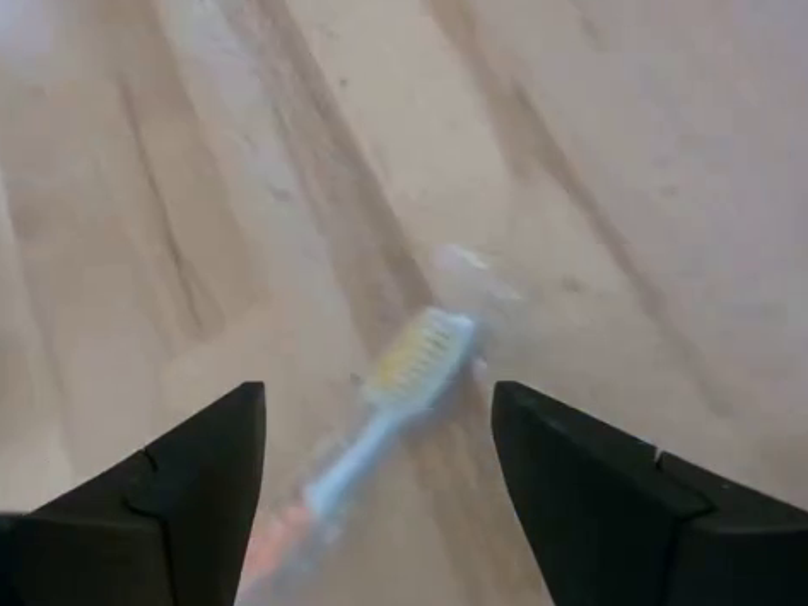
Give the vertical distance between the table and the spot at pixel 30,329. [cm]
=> ~0.0 centimeters
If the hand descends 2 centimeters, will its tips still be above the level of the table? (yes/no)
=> Yes
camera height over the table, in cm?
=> ~15.2 centimeters
